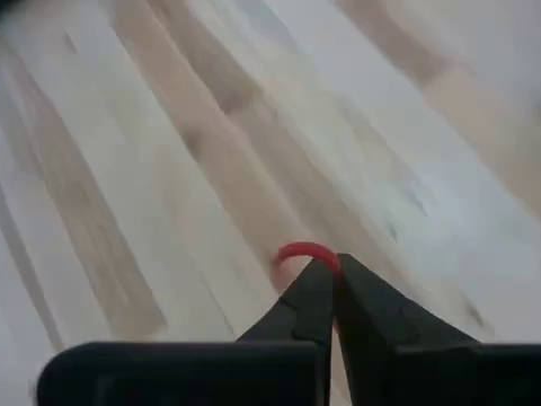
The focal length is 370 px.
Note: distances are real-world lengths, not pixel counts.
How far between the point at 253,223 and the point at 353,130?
0.107 m

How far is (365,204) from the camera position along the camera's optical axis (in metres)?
0.266

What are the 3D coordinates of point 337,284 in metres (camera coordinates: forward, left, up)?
(0.087, -0.016, -0.020)

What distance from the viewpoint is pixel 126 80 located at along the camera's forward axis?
1.188 ft

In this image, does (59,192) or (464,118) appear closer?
(464,118)

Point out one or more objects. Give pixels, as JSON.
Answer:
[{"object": "red band", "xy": [304, 256]}]

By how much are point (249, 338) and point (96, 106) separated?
36.5 centimetres

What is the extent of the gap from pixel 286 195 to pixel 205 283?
9.4cm

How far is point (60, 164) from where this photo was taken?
0.362 meters

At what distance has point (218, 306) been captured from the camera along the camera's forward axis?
0.928ft

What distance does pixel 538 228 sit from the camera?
0.228 metres

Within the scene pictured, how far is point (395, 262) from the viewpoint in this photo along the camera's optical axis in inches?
9.88

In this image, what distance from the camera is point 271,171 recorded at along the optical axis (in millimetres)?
295

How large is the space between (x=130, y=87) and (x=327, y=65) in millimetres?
190

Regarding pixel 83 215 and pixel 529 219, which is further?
pixel 83 215

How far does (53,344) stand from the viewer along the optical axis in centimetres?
31.8

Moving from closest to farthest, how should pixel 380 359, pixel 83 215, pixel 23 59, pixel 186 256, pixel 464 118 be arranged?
pixel 380 359 → pixel 464 118 → pixel 186 256 → pixel 83 215 → pixel 23 59

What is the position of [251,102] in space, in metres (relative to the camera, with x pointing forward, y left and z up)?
(0.315, 0.015, 0.086)
